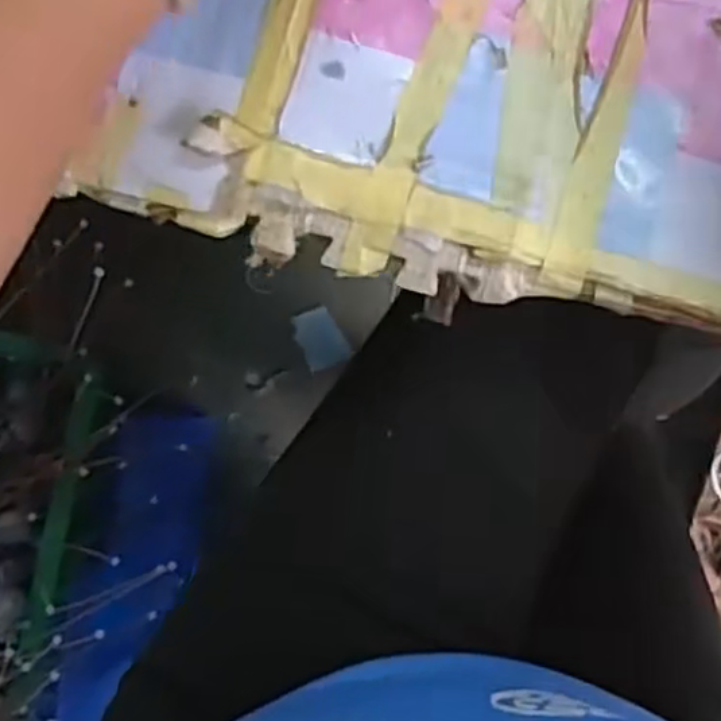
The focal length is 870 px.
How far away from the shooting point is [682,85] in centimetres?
33.6

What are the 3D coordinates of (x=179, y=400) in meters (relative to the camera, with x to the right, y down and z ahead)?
(-0.203, 0.043, 1.041)

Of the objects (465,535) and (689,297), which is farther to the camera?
(465,535)

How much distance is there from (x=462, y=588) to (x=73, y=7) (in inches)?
12.72

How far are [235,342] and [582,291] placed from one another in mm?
763

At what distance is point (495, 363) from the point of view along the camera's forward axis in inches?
18.27

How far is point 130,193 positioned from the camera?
1.119 ft

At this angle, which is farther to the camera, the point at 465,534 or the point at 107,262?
the point at 107,262

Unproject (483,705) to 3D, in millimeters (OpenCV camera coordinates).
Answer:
(48, 132, 345)

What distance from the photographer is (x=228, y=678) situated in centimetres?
44.0

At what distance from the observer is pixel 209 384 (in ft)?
3.498

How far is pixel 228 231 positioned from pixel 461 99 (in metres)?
0.104

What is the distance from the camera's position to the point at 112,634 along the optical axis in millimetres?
625

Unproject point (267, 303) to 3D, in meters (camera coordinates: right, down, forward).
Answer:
(-0.108, -0.070, 1.056)

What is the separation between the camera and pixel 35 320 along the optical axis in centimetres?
65.7

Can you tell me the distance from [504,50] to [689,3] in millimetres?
83

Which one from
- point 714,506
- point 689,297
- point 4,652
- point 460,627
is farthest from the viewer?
point 714,506

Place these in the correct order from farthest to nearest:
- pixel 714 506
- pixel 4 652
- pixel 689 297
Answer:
pixel 714 506 > pixel 4 652 > pixel 689 297

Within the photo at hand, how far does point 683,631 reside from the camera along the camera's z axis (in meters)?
0.467

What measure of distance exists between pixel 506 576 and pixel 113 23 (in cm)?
31.8

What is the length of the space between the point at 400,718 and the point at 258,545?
15.1 cm

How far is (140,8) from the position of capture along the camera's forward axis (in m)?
0.268

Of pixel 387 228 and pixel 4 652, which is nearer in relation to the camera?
pixel 387 228
